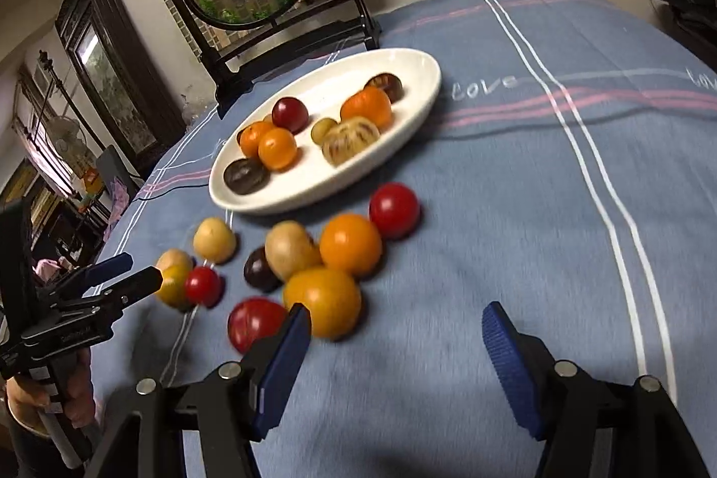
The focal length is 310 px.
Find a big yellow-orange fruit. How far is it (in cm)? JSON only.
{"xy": [330, 294], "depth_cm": 14.2}
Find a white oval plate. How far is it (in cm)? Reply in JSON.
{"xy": [325, 88], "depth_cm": 36.0}
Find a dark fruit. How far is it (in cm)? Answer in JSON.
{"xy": [246, 175], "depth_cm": 26.1}
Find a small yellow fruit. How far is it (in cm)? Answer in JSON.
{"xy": [215, 241], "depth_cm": 22.1}
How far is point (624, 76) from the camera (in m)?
0.201
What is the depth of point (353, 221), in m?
0.167
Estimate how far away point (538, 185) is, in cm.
17.5
